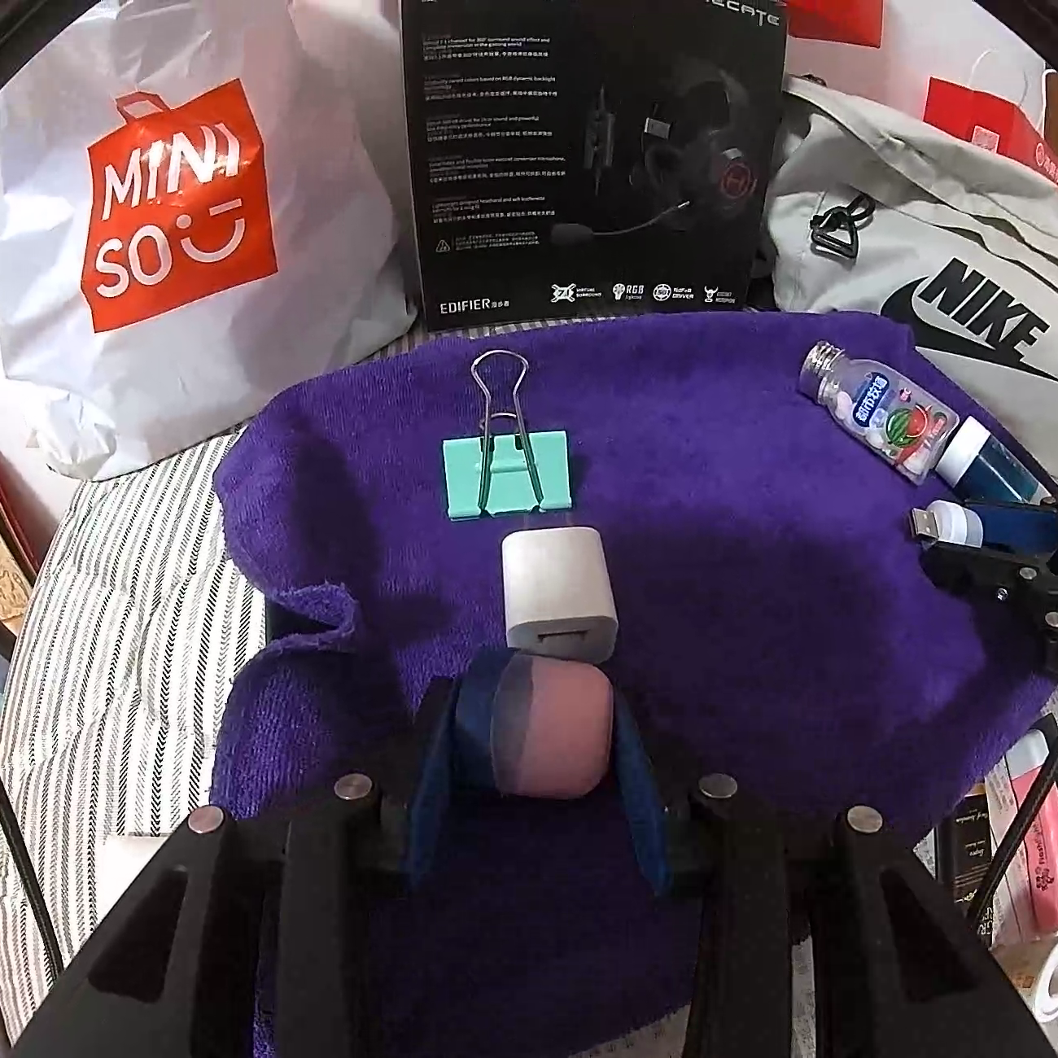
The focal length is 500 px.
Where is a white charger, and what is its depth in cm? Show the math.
Location: (557, 592)
Opposite edges: (503, 598), (611, 593)
Apparent size = √((611 − 503)² + (598 − 593)²) = 108 px
Physical size ≈ 2.6 cm
Distance = focal length × physical size ÷ apparent size = 500 × 2.6 ÷ 108 = 12.0 cm
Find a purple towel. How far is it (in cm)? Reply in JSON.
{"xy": [784, 626], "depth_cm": 14.0}
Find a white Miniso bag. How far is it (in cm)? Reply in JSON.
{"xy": [196, 233], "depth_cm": 11.9}
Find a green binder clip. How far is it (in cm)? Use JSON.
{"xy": [517, 472], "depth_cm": 16.3}
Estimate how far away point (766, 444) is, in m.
0.194
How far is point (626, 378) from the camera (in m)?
0.204
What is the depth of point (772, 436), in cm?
19.8
